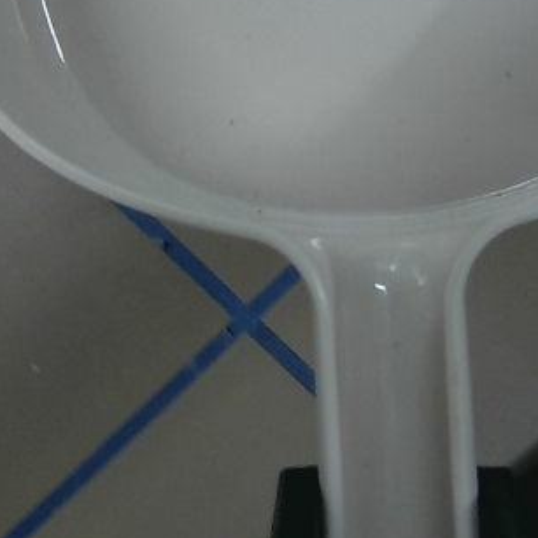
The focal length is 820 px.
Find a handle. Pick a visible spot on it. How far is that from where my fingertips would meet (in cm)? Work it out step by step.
Where the fingertips would meet: at (394, 519), depth ≈ 16.0 cm
Handle: at (395, 393), depth ≈ 15.3 cm
Ahead = object depth − fingertip depth = 15.3 − 16.0 = -0.7 cm
Right of the fingertips ≈ 0.0 cm
Down from the fingertips ≈ -2.6 cm
Total distance = √(ahead² + right² + down²) = √((-0.7)² + 0.0² + (-2.6)²) = 2.7 cm
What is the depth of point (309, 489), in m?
0.147
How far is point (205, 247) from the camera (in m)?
0.422
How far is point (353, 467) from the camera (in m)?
0.148
